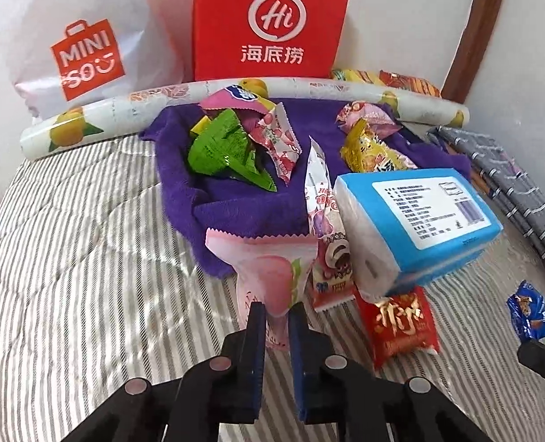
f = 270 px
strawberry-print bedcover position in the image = not visible
pixel of the pink peach snack pack = (269,270)
the striped bedcover seen at (71,288) depth value = 16.6 cm
